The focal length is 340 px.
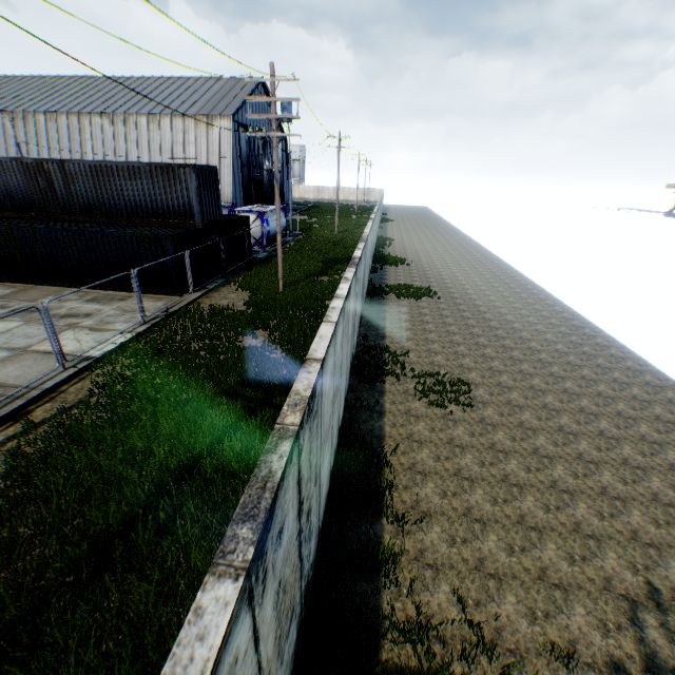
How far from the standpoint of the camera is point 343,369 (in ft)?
24.3

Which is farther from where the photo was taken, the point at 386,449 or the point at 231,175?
the point at 231,175

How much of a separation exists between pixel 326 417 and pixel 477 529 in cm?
385

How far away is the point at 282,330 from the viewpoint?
12914 mm

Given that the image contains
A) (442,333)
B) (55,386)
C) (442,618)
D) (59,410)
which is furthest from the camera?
(442,333)

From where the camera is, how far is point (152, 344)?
11953mm

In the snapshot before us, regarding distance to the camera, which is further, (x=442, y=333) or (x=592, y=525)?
(x=442, y=333)

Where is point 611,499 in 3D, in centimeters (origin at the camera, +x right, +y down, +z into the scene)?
(569, 336, 701)

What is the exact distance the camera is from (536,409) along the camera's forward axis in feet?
31.9

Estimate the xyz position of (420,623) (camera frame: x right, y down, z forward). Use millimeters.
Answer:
(1130, 3907, 4605)

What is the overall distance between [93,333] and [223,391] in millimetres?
7325

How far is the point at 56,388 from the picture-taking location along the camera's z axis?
32.0ft

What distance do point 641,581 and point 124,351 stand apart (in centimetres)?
1434

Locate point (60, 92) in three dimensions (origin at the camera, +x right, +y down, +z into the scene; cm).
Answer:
(-3643, -3226, 4441)

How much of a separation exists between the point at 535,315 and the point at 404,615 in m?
15.5

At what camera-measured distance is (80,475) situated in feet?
22.1

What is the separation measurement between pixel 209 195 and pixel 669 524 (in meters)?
21.0

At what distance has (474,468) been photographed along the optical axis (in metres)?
7.63

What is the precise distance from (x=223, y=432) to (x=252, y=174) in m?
45.6

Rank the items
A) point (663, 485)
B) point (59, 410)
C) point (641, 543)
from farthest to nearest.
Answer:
point (59, 410), point (663, 485), point (641, 543)

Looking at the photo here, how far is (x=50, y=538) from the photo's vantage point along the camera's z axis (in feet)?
17.6

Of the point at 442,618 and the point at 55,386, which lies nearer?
the point at 442,618

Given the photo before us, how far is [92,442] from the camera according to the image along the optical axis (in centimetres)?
759
